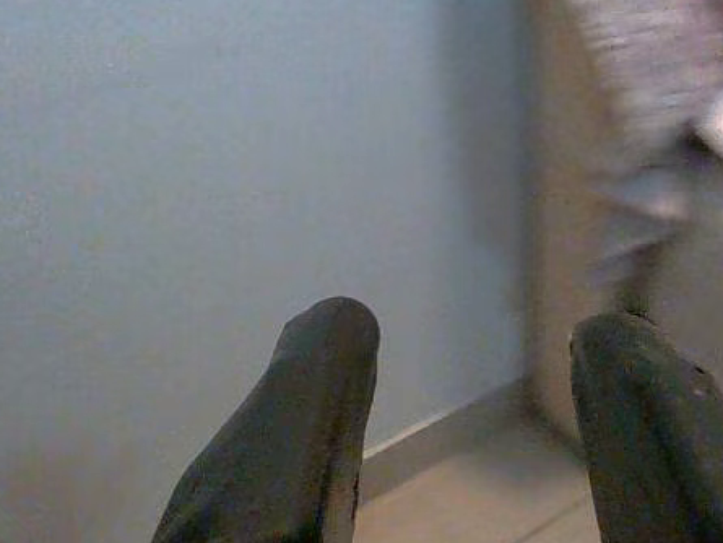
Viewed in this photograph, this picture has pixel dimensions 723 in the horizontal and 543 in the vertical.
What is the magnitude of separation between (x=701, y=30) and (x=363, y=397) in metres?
0.66

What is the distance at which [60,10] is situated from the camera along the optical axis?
0.57m

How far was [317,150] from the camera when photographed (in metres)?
0.73

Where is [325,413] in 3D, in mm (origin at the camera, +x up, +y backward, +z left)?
(-15, -71, 4)

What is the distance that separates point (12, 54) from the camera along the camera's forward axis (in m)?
0.57

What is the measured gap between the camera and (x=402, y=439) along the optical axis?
0.97 meters

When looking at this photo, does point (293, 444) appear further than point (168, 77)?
No

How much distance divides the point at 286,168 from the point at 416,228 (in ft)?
0.63

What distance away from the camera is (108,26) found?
0.59 metres

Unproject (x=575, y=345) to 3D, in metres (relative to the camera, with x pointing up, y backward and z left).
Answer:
(-0.011, -0.096, -0.032)

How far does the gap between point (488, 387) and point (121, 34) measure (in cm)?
69.8

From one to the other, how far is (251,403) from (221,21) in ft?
2.01

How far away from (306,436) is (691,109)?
0.66m

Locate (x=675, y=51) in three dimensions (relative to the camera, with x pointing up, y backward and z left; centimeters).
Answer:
(20.6, -59.9, -29.4)

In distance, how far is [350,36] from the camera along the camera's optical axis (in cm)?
68.9

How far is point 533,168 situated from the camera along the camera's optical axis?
2.633 ft

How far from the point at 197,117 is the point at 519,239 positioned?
0.46 metres

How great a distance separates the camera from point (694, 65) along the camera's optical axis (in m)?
0.61

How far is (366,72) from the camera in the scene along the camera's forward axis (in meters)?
0.71

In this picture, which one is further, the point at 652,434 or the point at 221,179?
the point at 221,179

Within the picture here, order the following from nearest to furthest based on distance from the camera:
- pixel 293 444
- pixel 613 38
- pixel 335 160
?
pixel 293 444
pixel 613 38
pixel 335 160

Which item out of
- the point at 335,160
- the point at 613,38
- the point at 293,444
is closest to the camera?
the point at 293,444
